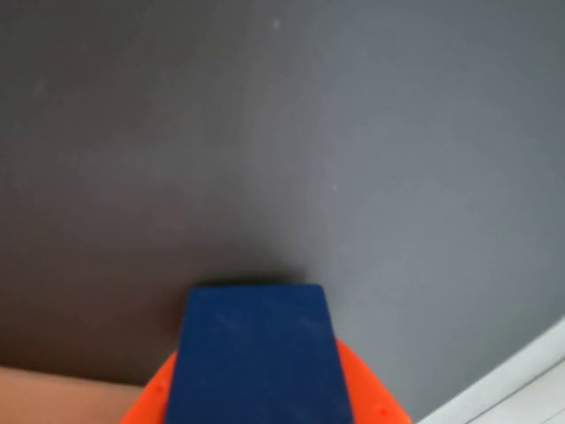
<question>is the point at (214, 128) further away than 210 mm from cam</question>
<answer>No.</answer>
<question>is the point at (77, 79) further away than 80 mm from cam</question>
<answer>Yes.</answer>
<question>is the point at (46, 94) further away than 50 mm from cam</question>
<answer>Yes.</answer>
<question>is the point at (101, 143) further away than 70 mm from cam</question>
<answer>Yes.</answer>
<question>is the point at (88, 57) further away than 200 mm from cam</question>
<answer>No.</answer>
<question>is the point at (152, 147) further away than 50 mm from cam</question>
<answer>Yes.</answer>
